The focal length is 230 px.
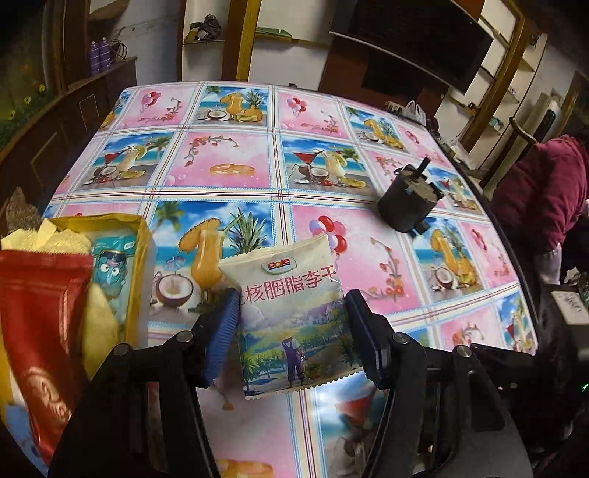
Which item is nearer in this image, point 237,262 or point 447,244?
point 237,262

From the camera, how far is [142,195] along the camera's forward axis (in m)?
0.209

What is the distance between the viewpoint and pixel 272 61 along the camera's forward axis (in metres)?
1.085

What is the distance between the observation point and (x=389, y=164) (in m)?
0.344

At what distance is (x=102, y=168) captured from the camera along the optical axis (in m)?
0.220

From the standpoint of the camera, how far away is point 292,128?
0.341 m

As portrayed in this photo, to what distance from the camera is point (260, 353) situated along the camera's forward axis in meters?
0.102

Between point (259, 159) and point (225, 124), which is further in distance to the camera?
point (225, 124)

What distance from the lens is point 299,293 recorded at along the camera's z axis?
0.117 metres

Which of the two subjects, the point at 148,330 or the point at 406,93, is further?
the point at 406,93

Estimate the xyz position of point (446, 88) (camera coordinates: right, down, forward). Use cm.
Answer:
(126.7, -125.1, 121.8)

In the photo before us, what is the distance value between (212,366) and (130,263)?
4.83 inches

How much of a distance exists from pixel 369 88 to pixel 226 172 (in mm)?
1565

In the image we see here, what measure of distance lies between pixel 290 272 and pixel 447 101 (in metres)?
2.175

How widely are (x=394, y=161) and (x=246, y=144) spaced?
0.834 ft

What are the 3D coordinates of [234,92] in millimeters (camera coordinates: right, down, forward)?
(-108, -280, 353)

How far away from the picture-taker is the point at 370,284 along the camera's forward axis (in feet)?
0.668

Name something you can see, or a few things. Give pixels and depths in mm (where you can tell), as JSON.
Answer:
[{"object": "yellow cloth", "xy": [99, 324]}, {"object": "teal packet", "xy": [112, 265], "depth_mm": 137}, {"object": "shaft", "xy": [407, 206], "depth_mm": 224}, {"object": "yellow box", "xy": [142, 235], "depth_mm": 139}, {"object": "patterned tablecloth", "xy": [228, 169], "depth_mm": 255}, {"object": "red pouch", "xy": [41, 313]}]
